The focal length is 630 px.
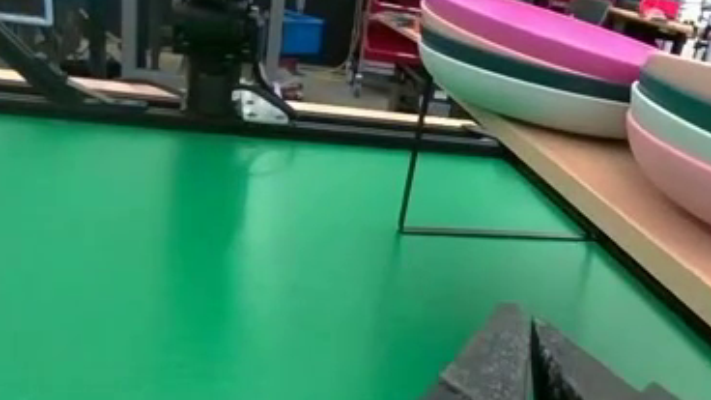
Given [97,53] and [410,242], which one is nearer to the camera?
[410,242]

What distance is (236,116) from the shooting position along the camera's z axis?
707 mm

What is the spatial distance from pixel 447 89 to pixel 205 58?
394mm

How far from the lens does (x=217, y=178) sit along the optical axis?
0.58 metres

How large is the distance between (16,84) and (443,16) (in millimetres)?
520

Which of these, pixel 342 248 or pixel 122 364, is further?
pixel 342 248

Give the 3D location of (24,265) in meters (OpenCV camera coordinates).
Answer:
(-0.200, 0.041, 0.418)

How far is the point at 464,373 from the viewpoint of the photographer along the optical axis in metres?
0.08

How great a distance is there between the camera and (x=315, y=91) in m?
3.50

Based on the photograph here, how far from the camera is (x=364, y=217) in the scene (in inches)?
21.89

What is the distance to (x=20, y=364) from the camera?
1.099 ft

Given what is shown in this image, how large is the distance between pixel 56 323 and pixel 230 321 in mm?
90

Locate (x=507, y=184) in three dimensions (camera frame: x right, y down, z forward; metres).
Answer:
(0.174, -0.018, 0.696)

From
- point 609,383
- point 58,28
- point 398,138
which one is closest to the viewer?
point 609,383

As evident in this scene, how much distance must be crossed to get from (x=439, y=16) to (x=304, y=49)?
10.958ft

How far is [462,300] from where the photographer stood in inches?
17.65

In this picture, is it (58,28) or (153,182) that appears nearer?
(153,182)

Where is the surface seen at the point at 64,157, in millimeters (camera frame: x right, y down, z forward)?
(-244, -36, 581)

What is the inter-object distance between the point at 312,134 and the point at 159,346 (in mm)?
396

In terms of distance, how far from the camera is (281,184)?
597 millimetres

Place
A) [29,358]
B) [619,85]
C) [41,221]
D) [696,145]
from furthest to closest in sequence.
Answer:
1. [41,221]
2. [29,358]
3. [619,85]
4. [696,145]

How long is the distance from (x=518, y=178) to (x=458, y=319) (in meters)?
0.34

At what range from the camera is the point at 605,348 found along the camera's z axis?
41.2cm
